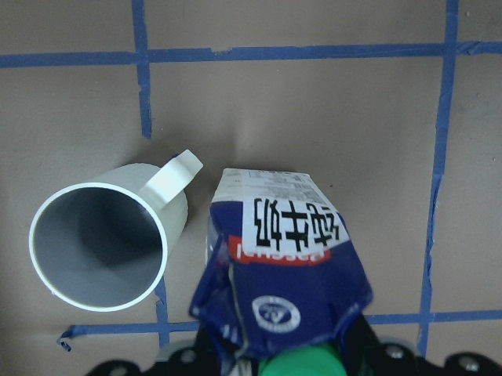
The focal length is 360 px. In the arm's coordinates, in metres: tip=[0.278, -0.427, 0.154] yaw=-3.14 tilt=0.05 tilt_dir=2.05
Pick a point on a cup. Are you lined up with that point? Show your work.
Cup: pixel (105, 233)
Going straight down, the gripper lands at: (279, 319)
Gap right in the image ≈ -0.132 m
Gap up in the image ≈ 0.001 m
Image right, in the arm's axes = (cos(yaw), sin(yaw)) = (cos(-3.14), sin(-3.14)) = (-1.000, -0.002)
Image up, in the arm's axes = (-sin(yaw), cos(yaw)) = (0.002, -1.000)
Move = gap right × image right + gap up × image up = -0.132 × (-1.000, -0.002) + 0.001 × (0.002, -1.000) = (0.132, -0.001) m
Target = tip + move = (0.278, -0.427) + (0.132, -0.001) = (0.410, -0.428) m
Distance to move = √(0.132² + (-0.001)²) = 0.132 m
Lined up (within 0.02 m)? 0.132 ≥ 0.02, so no
